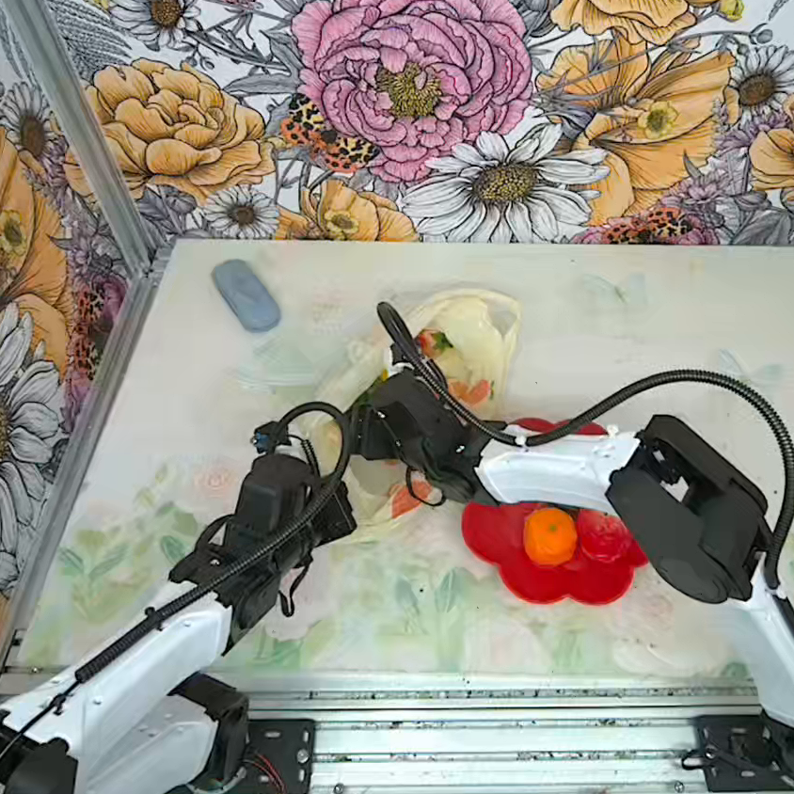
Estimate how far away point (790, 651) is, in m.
0.606
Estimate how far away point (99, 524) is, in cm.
92.5
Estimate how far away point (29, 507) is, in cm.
95.8
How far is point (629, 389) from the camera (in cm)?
60.2
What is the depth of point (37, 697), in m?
0.463
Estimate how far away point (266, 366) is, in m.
1.097
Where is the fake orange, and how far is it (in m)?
(550, 536), 0.866 m
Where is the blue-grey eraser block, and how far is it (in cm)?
(236, 281), 115.6 cm
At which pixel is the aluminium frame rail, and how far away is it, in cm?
(417, 733), 79.0 cm
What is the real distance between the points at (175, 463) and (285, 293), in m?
0.331
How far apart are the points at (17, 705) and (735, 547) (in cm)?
50.9
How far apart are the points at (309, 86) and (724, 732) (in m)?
0.965
